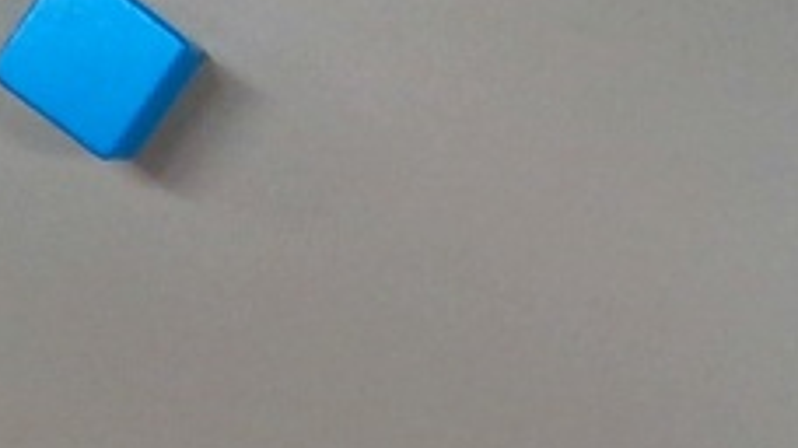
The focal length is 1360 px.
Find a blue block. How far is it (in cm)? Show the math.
Location: (92, 54)
Endpoints: (28, 11), (163, 112)
Span in the image = sqrt((163 - 28)**2 + (112 - 11)**2) = 169 px
Real span ~ 5.4 cm
Depth = focal length * real span / span in the image = 1360 * 5.4 / 169 = 43.5 cm
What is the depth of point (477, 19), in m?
0.491
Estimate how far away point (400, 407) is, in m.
0.520
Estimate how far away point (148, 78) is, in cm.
45.2
